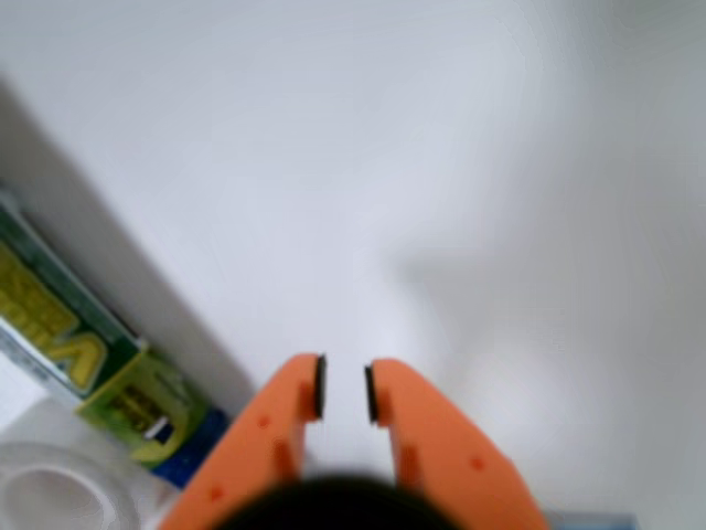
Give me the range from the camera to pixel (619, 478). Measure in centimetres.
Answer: 13.4 centimetres
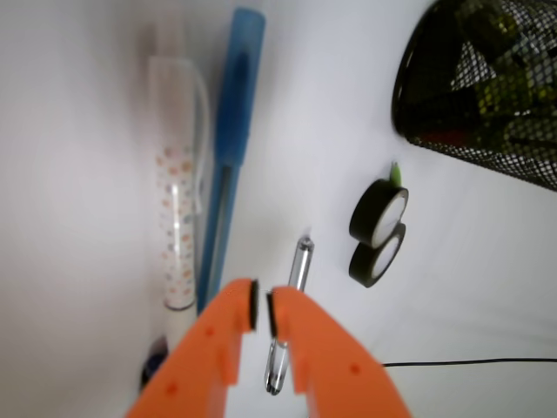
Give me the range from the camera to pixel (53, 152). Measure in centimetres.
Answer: 6.5 centimetres
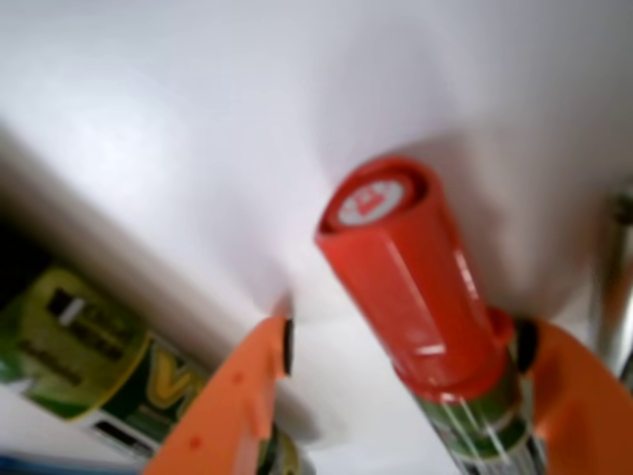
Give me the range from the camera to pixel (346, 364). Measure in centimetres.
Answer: 8.3 centimetres
